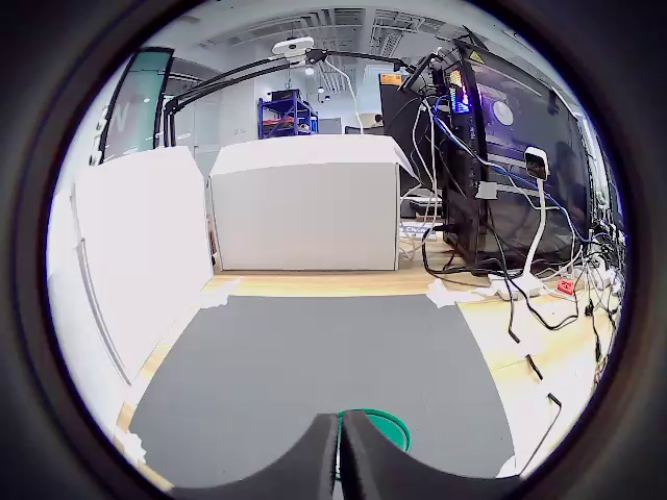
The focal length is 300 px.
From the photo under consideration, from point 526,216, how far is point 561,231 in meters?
0.143

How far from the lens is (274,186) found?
0.469 metres

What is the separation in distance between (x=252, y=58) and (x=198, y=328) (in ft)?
12.715

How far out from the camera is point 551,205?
1.315 feet

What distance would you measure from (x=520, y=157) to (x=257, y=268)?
54.2cm

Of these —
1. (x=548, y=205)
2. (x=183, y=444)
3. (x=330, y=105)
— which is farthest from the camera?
(x=330, y=105)

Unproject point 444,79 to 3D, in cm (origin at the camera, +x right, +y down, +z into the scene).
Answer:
(22.2, -36.8, 43.6)

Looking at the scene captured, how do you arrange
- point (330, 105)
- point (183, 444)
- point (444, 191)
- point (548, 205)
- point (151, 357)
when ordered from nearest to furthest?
1. point (183, 444)
2. point (151, 357)
3. point (548, 205)
4. point (444, 191)
5. point (330, 105)

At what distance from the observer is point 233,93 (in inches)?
125.10

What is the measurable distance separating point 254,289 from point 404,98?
0.505 metres

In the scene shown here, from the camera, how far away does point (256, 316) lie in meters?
0.398

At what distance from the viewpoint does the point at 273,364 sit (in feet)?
0.989

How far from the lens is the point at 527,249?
0.450m

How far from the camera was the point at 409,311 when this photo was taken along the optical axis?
387 mm

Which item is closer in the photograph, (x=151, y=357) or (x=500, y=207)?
(x=151, y=357)

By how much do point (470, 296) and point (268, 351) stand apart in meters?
0.302

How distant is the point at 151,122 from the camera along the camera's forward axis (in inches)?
80.89

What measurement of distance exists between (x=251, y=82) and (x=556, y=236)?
12.924 ft

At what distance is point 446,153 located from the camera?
0.525 metres

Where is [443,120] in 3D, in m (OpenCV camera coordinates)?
(0.220, -0.285, 0.499)

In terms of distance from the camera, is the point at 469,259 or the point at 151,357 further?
the point at 469,259

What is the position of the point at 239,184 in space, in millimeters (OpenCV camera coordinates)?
(-167, -126, 470)
